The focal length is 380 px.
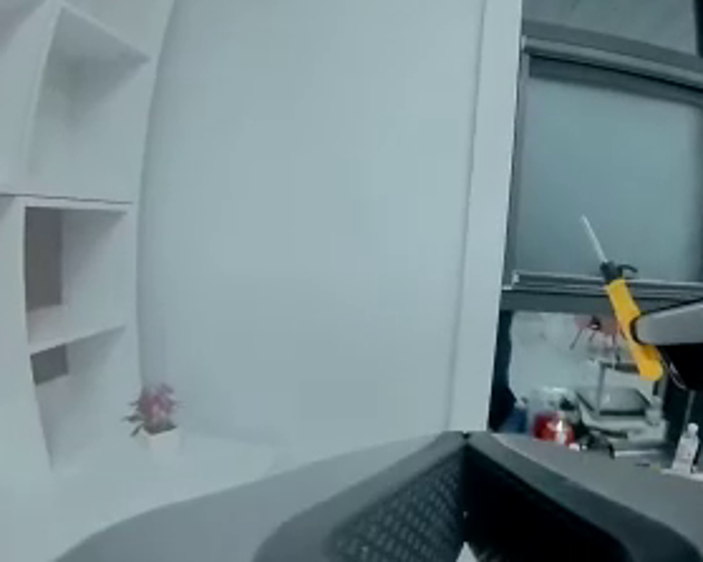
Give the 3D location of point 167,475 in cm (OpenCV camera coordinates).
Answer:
(-38.2, 38.7, 74.1)

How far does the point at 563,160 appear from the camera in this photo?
1.085 m

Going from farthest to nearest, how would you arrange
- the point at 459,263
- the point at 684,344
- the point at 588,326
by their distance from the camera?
the point at 588,326 → the point at 459,263 → the point at 684,344

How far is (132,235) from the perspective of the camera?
867mm

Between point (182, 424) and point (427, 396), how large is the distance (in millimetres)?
707

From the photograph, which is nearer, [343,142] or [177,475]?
[177,475]

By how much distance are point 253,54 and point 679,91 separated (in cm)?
144.6

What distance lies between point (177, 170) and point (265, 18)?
1.530ft

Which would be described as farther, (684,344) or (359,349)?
(359,349)

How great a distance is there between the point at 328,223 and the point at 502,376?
936 millimetres

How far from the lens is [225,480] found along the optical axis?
0.757 meters

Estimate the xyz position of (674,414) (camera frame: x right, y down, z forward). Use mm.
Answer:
(1291, 610, 1189)

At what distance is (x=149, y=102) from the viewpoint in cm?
83.0

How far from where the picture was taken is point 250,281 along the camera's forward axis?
3.273 feet

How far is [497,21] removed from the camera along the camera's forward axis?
781 millimetres

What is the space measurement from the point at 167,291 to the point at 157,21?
0.676 m

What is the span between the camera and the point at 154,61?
2.641 ft

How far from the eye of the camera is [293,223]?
0.956 meters

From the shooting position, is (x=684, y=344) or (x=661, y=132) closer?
(x=684, y=344)

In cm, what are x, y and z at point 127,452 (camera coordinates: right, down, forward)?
(-49.5, 36.8, 79.0)

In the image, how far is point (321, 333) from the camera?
3.204 feet

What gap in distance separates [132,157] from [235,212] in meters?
0.278

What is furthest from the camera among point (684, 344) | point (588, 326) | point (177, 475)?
point (588, 326)
